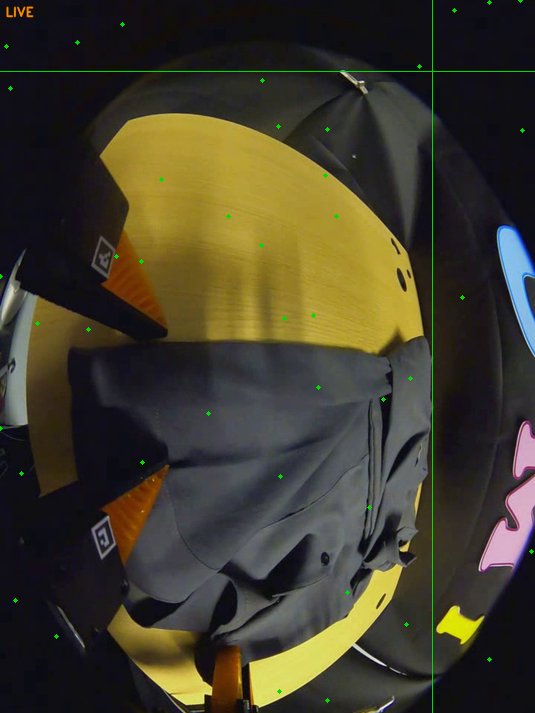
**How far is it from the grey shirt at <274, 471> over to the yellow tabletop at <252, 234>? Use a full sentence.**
The straight-line distance between the grey shirt at <274, 471> and the yellow tabletop at <252, 234> is 0.20 meters.

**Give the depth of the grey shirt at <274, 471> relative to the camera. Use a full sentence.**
The photo places the grey shirt at <274, 471> at a depth of 0.16 meters.

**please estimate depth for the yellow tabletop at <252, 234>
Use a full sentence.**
Relative to the camera, the yellow tabletop at <252, 234> sits at a depth of 0.20 meters.

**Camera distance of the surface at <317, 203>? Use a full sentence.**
Looking through the camera, the surface at <317, 203> is about 0.28 meters away.

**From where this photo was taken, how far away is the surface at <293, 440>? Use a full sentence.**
The z-distance from the camera to the surface at <293, 440> is 0.18 meters.

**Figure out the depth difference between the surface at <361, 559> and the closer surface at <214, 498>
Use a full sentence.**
How much farther the surface at <361, 559> is than the surface at <214, 498> from the camera: 0.08 meters.

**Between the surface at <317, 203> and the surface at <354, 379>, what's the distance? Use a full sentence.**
The distance from the surface at <317, 203> to the surface at <354, 379> is 0.24 meters.

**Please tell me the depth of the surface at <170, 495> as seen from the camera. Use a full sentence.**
The estimated depth of the surface at <170, 495> from the camera is 0.12 meters.

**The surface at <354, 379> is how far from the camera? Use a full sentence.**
The depth of the surface at <354, 379> is 0.23 meters.

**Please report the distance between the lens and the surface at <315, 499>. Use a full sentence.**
From the viewpoint of this photo, the surface at <315, 499> is 0.18 meters away.

